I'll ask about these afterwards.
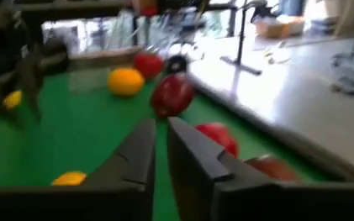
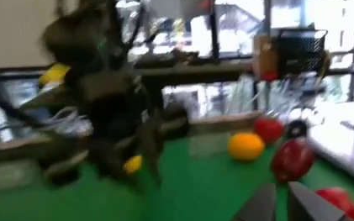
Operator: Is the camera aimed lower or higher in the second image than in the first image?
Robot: Higher
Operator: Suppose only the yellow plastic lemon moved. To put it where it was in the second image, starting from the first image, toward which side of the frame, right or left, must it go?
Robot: Right
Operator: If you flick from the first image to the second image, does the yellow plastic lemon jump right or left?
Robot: Right
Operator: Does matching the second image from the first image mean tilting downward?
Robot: No
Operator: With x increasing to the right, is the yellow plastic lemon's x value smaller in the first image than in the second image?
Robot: Yes
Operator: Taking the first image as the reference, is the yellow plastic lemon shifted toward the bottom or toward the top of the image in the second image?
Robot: Toward the bottom
